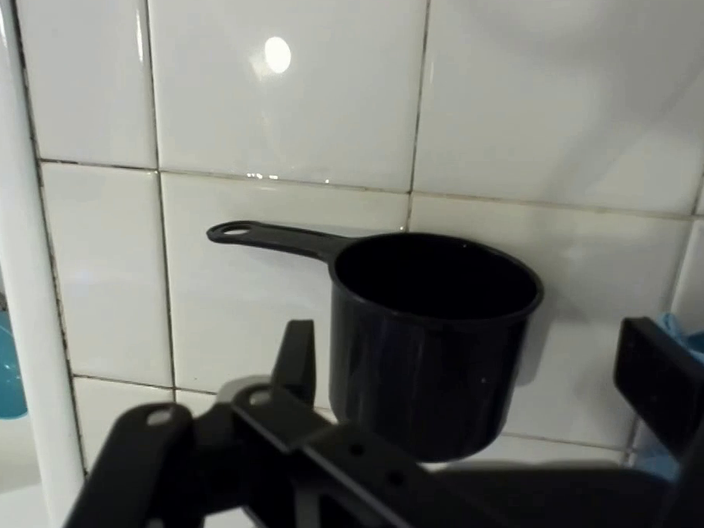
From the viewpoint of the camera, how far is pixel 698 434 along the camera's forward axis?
0.094 m

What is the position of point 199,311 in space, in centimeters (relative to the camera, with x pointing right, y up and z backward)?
(-7.3, -2.2, -27.1)

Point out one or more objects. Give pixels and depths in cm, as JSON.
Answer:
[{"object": "sink", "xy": [18, 243], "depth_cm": 27.2}]

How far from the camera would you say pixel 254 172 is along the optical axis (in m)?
0.242

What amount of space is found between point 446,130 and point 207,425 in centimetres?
15.3

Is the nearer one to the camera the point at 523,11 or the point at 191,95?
the point at 523,11

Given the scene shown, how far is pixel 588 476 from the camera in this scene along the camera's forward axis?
0.093 metres

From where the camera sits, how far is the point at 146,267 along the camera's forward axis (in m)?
0.268

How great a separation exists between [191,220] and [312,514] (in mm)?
182

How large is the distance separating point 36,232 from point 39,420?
111 millimetres

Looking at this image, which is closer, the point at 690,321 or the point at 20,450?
the point at 690,321

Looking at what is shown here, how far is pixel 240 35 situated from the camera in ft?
0.736

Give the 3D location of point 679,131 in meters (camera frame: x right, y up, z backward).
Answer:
(0.122, 0.049, -0.209)

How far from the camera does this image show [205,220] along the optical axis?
254 mm

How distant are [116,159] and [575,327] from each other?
0.213 meters

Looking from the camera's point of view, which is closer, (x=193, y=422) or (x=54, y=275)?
(x=193, y=422)

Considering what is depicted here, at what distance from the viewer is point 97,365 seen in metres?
0.293

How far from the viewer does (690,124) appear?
0.207m
